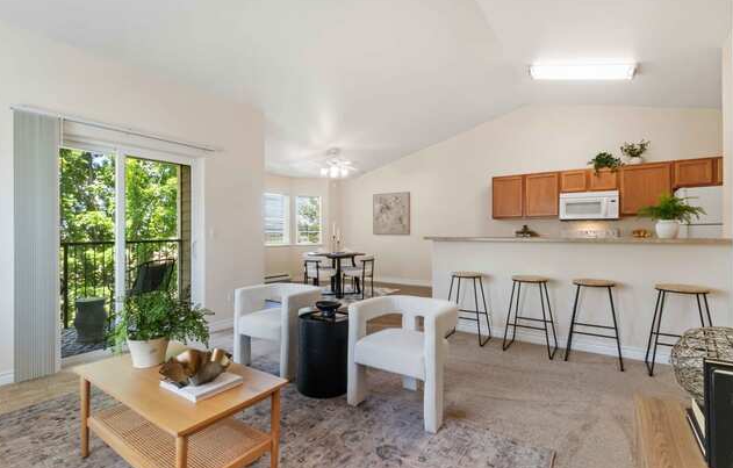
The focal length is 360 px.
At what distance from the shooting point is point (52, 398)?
2492 millimetres

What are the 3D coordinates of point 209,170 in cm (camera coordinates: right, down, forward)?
(-176, -72, 407)

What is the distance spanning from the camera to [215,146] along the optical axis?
13.4ft

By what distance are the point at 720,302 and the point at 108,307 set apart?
17.6ft

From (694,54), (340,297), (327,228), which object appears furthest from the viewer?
(327,228)

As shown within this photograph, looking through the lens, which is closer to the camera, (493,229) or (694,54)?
(694,54)

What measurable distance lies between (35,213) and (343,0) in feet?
9.57

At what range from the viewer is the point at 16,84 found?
9.07ft

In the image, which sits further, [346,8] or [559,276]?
[559,276]

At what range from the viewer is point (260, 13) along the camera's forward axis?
2.93 metres

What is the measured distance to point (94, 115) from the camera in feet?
10.4

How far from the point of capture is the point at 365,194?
27.1 ft

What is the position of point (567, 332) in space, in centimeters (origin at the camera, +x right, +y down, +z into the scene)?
(204, 100, 364)

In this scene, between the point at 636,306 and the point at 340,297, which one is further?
the point at 340,297

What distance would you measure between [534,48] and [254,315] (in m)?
3.57

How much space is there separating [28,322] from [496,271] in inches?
167

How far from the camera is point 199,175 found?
4045 mm

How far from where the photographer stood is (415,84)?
4529 mm

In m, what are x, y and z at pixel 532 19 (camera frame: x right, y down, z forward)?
(1.36, -1.76, 2.95)

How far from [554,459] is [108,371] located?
7.63ft

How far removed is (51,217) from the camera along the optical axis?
2.90 meters

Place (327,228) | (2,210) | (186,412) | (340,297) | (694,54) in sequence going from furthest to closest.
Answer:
(327,228)
(340,297)
(694,54)
(2,210)
(186,412)

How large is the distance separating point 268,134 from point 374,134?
1.74 metres
